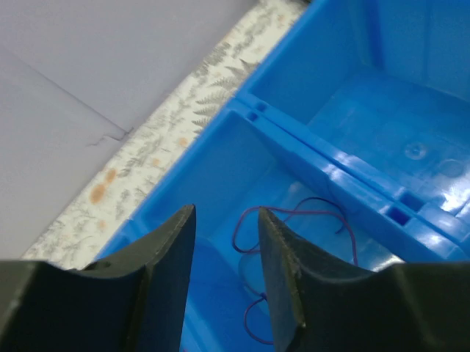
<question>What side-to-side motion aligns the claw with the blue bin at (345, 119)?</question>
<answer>0.129 m right</answer>
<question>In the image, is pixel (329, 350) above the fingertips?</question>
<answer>No</answer>
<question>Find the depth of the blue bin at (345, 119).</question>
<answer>Approximately 0.319 m</answer>
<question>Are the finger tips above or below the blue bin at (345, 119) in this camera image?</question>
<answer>Below</answer>
